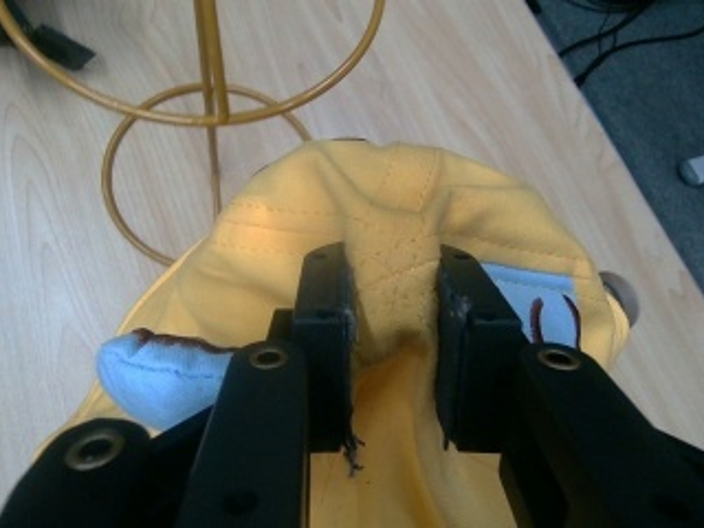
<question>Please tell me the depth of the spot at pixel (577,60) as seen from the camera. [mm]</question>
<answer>1301</answer>
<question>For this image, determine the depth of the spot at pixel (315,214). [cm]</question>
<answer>11.7</answer>
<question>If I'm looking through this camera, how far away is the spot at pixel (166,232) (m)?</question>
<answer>0.336</answer>
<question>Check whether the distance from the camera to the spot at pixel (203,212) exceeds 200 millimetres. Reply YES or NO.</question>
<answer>YES</answer>
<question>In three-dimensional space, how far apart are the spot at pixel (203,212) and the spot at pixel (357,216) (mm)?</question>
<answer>256</answer>
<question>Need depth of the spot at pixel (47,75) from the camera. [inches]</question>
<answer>13.9</answer>
